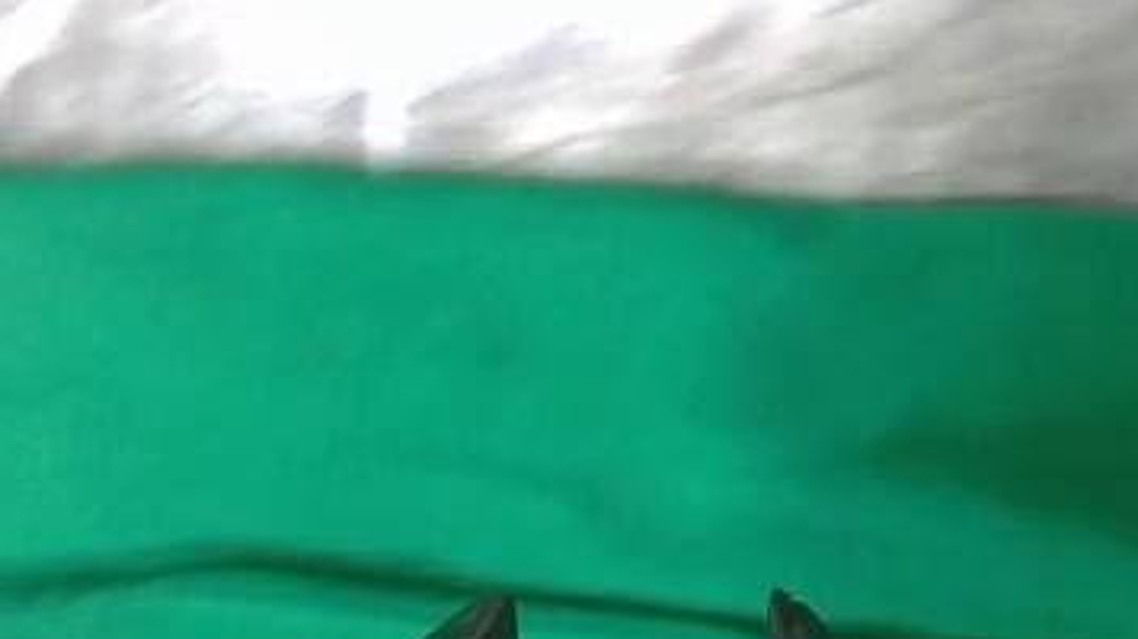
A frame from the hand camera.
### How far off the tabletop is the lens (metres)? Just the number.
0.166

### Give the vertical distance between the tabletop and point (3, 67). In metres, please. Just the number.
0.000

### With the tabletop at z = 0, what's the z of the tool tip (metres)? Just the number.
0.045

